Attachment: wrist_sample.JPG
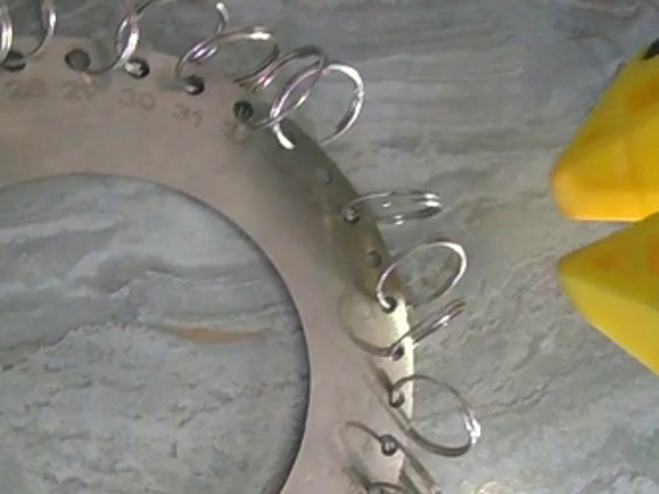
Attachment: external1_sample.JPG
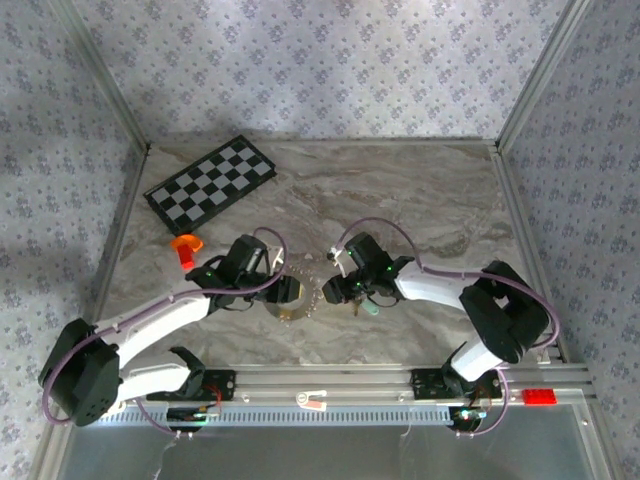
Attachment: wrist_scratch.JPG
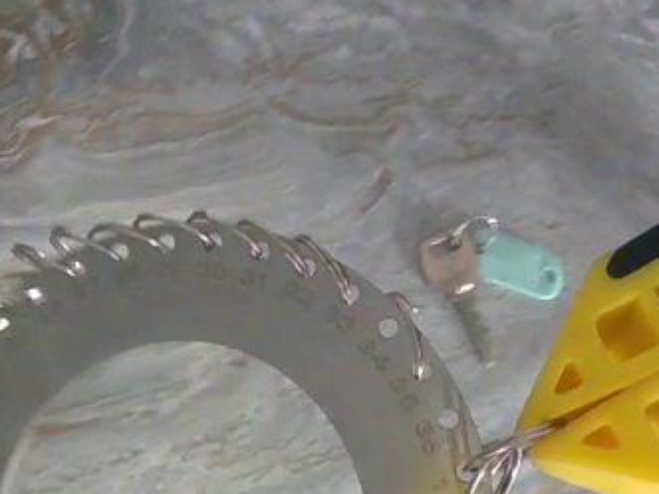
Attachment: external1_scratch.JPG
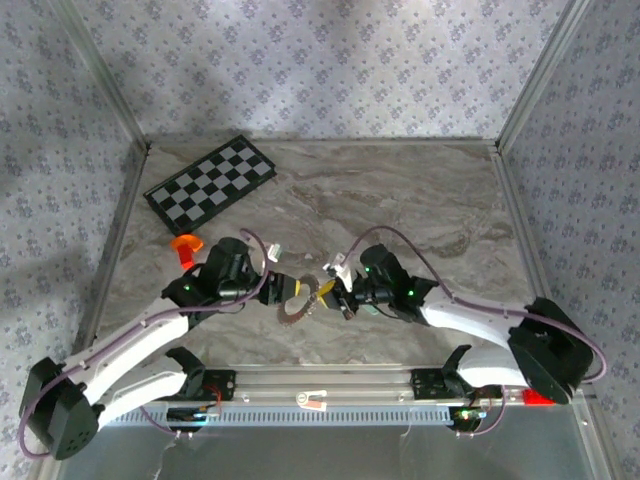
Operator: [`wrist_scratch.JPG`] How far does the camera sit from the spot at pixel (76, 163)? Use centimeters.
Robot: Approximately 23.9 centimetres.
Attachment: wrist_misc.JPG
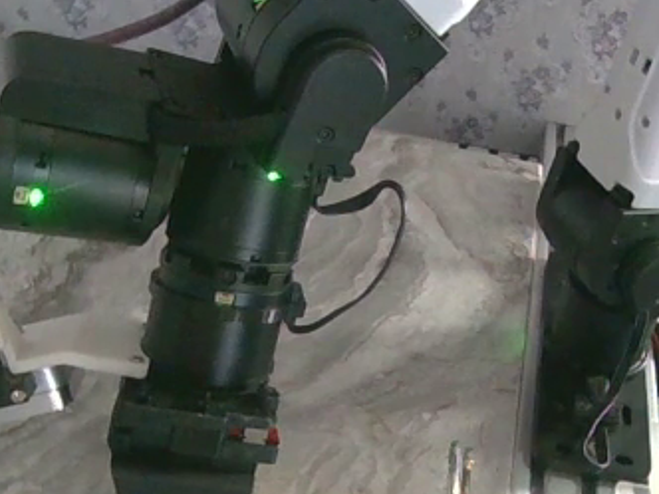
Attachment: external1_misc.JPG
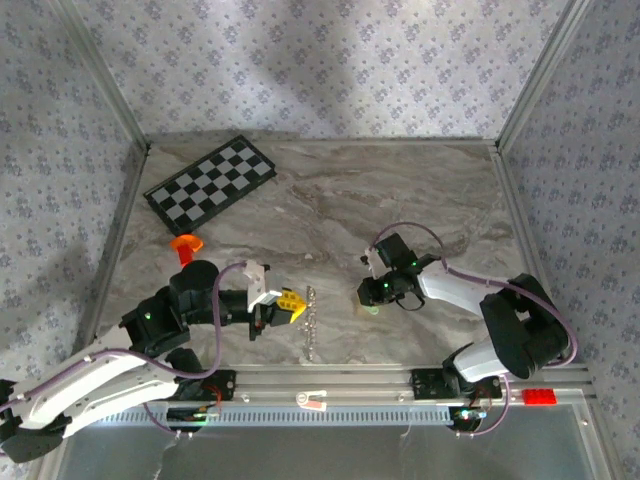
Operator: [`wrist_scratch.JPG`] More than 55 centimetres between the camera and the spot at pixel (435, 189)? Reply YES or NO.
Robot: NO
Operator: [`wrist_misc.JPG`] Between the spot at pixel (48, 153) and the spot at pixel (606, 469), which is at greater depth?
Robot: The spot at pixel (606, 469) is further.
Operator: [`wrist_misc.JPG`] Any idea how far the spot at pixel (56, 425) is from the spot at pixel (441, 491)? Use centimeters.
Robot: I get 21.7 centimetres.
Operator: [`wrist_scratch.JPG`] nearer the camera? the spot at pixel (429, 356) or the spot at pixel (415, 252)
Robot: The spot at pixel (429, 356).
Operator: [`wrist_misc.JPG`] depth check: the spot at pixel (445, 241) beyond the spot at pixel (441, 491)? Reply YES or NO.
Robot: YES
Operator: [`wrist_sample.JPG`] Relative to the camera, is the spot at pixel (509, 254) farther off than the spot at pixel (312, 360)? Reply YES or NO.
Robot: YES
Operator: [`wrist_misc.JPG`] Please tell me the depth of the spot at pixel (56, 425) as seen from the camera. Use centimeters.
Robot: That's 45.1 centimetres.
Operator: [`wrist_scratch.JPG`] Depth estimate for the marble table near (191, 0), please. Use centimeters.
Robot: Maybe 27.5 centimetres.
